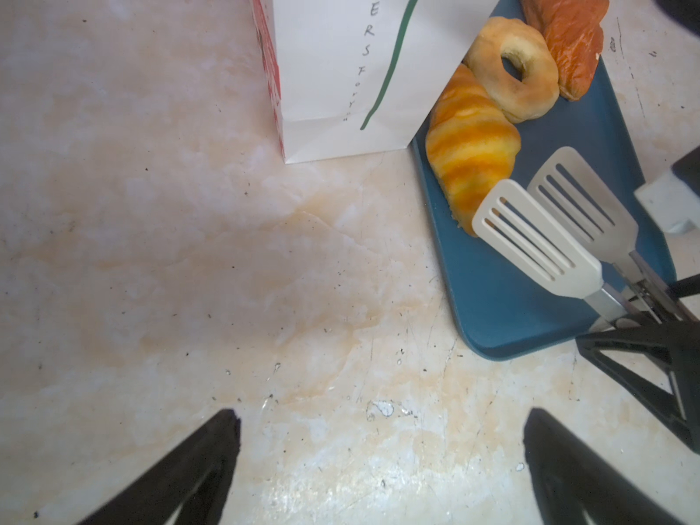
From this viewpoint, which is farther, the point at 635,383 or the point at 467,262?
the point at 467,262

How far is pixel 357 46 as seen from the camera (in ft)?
0.489

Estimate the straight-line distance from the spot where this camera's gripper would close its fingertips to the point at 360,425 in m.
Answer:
0.137

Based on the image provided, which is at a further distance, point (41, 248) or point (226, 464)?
point (41, 248)

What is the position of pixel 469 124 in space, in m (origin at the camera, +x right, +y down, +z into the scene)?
(0.095, -0.102, 0.223)

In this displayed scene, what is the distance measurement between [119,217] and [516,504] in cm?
35.5

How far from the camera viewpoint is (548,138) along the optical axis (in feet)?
0.957

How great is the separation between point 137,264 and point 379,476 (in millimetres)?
217

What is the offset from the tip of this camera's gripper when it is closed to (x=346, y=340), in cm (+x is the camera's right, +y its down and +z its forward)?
(-1.1, 0.6, 13.3)

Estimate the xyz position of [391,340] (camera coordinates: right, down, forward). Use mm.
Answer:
(34, 58, 233)

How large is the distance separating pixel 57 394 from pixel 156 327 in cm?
5.8

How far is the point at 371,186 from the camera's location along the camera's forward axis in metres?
0.254

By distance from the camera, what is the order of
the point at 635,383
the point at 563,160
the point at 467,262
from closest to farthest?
the point at 635,383 < the point at 563,160 < the point at 467,262

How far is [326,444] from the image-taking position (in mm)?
212

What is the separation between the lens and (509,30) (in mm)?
269

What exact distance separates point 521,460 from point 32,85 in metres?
0.444

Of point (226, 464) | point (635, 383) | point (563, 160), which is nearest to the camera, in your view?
point (226, 464)

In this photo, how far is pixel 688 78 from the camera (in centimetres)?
36.8

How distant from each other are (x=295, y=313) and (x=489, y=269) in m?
0.170

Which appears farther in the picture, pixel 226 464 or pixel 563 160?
pixel 563 160

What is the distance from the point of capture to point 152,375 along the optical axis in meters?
0.204

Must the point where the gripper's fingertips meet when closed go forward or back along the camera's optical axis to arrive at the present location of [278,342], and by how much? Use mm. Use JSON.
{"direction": "forward", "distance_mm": 125}

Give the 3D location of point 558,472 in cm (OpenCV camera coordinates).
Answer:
(5.3, 5.0, 7.1)

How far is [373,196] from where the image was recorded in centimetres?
25.3

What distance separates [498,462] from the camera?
22.8cm

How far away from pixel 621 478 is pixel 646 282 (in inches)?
7.70

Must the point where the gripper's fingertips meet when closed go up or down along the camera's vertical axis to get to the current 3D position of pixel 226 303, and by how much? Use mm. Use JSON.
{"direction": "up", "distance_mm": 23}
